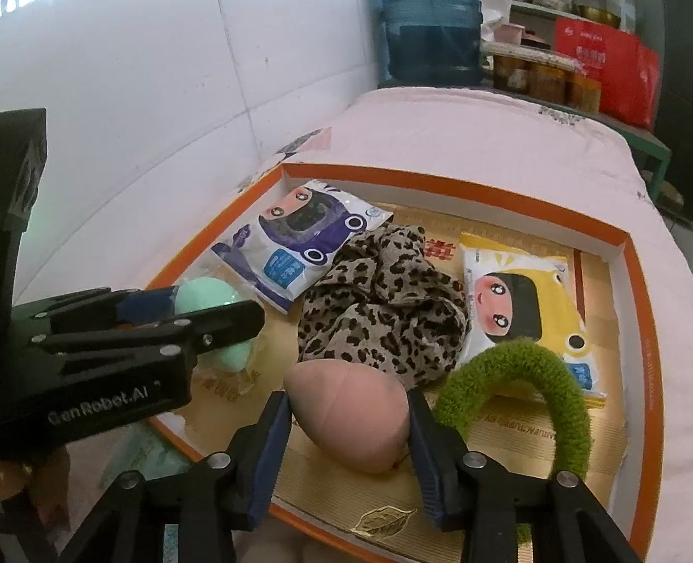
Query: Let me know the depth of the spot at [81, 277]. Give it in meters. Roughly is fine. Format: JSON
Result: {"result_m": 0.22}
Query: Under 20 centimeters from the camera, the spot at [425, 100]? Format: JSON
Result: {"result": false}
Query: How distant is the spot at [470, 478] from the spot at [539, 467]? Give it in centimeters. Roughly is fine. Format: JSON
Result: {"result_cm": 7}
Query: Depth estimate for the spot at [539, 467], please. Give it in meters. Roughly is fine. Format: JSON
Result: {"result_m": 0.10}
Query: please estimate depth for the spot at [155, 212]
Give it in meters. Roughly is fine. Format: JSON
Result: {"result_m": 0.29}
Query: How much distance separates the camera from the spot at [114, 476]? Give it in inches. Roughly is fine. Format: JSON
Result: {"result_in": 4}
